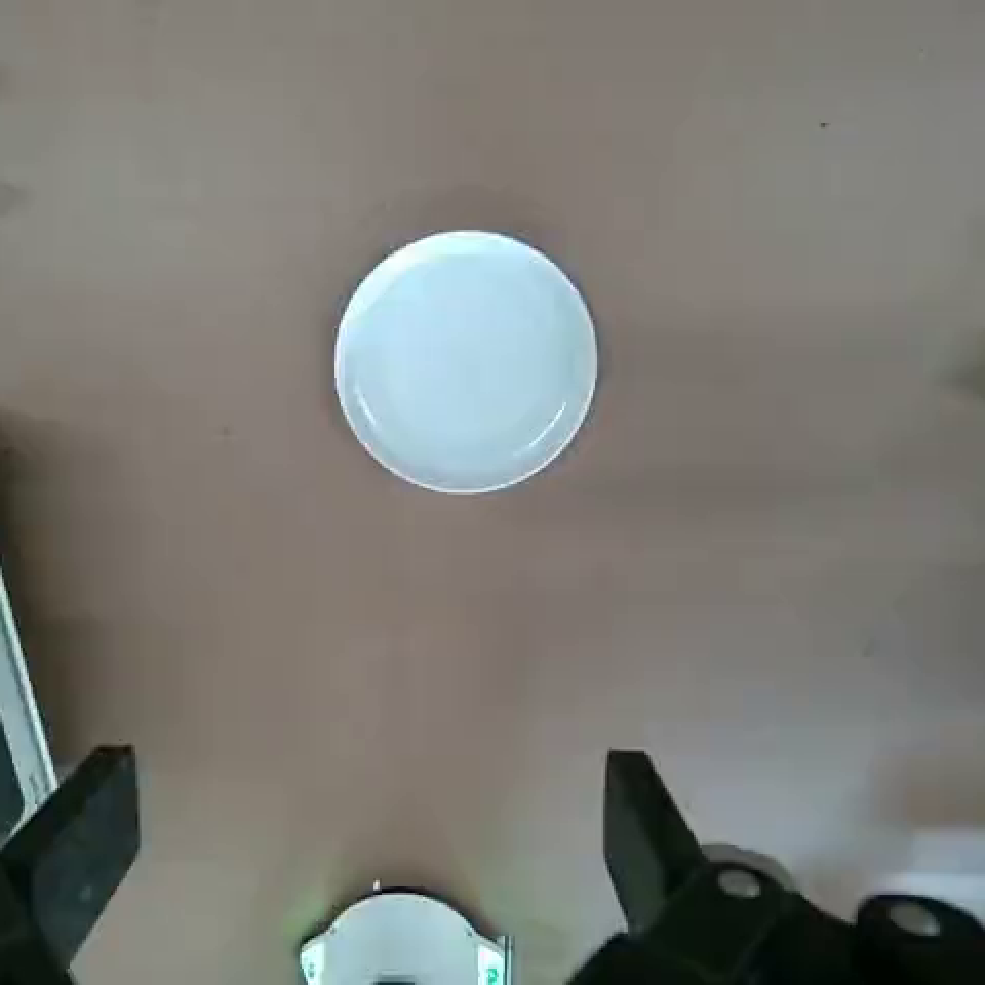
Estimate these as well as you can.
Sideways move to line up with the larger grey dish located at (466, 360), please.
Something like 36 mm to the right.
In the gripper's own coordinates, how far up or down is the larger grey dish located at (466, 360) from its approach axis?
You'd move 100 mm up.
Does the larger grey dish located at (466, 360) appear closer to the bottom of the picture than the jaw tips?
No.
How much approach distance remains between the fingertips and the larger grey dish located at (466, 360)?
It's 430 mm.
